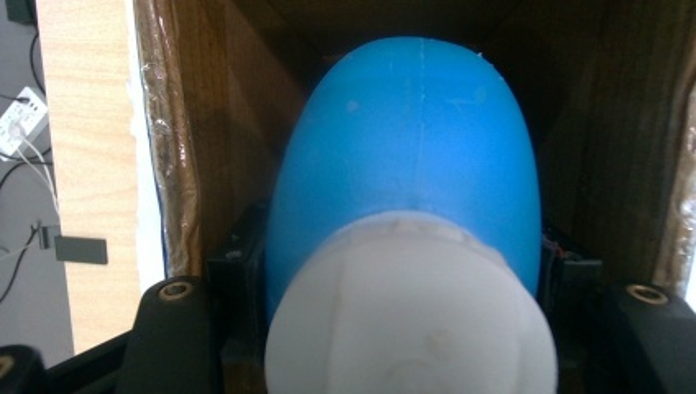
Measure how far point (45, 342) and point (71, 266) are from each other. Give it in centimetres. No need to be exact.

around 103 centimetres

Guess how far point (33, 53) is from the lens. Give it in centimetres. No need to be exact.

around 87 centimetres

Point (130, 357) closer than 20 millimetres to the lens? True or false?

false

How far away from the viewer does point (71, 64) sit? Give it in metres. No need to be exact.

around 0.26 metres

